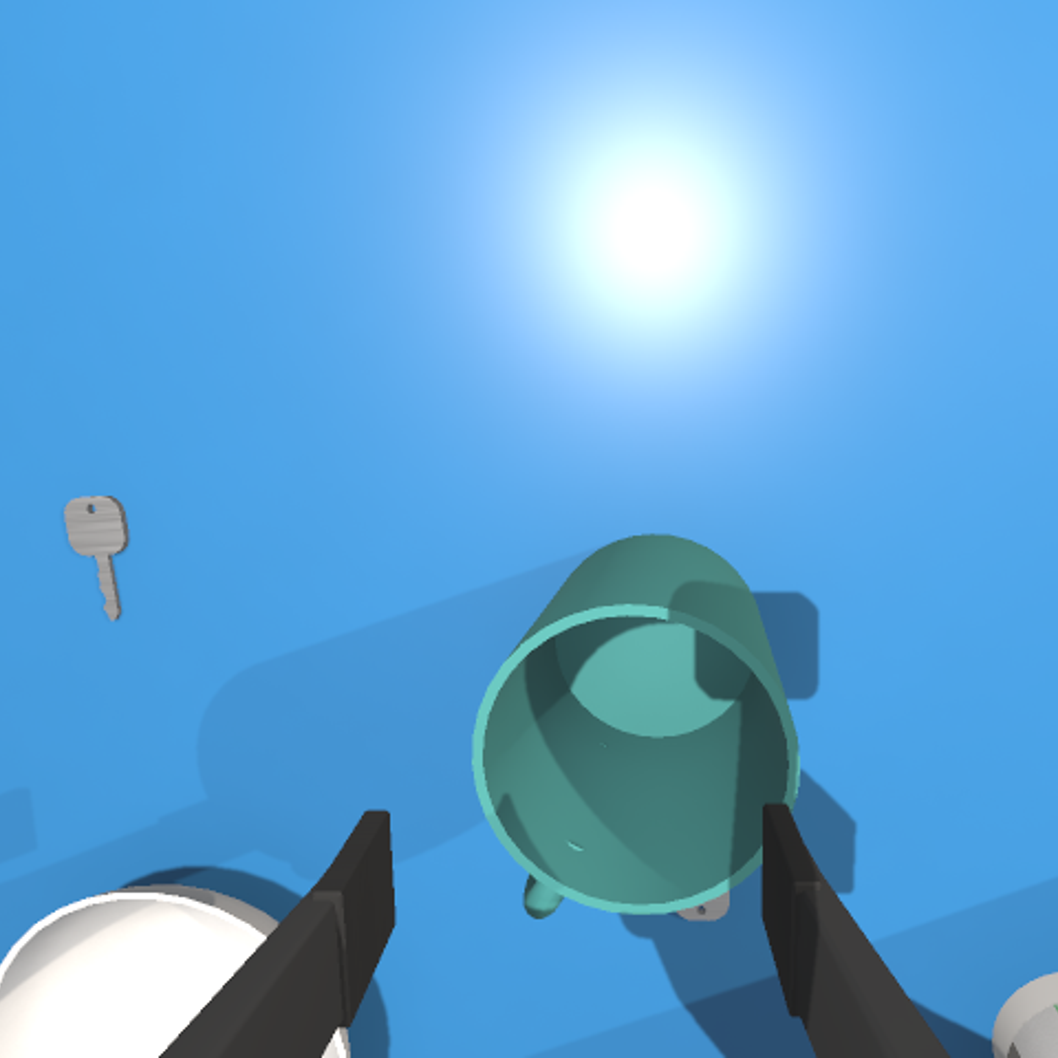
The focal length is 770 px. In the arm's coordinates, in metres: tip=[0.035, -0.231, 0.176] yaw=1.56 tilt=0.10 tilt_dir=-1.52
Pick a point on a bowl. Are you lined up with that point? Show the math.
Bowl: pixel (122, 973)
Where the gripper would land: (634, 645)
Error right in the image ≈ -0.238 m
Error up in the image ≈ -0.162 m
Image right, in the arm's axes = (cos(yaw), sin(yaw)) = (cos(1.56), sin(1.56)) = (0.011, 1.000)
Image up, in the arm's axes = (-sin(yaw), cos(yaw)) = (-1.000, 0.011)
Move = error right * image right + error up * image up = -0.238 * (0.011, 1.000) + (-0.162) * (-1.000, 0.011) = (0.159, -0.240) m
New position = tip + move = (0.035, -0.231) + (0.159, -0.240) = (0.194, -0.471) m
Distance to move = sqrt(0.159^2 + (-0.240)^2) = 0.288 m
Lined up (within 0.02 m)? 0.288 >= 0.02, so no
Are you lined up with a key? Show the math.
Key: pixel (100, 538)
Where the gripper would land: (634, 645)
Error right in the image ≈ -0.227 m
Error up in the image ≈ 0.042 m
Image right, in the arm's axes = (cos(yaw), sin(yaw)) = (cos(1.56), sin(1.56)) = (0.011, 1.000)
Image up, in the arm's axes = (-sin(yaw), cos(yaw)) = (-1.000, 0.011)
Move = error right * image right + error up * image up = -0.227 * (0.011, 1.000) + 0.042 * (-1.000, 0.011) = (-0.044, -0.227) m
New position = tip + move = (0.035, -0.231) + (-0.044, -0.227) = (-0.009, -0.458) m
Distance to move = sqrt((-0.044)^2 + (-0.227)^2) = 0.231 m
Lined up (within 0.02 m)? 0.231 >= 0.02, so no
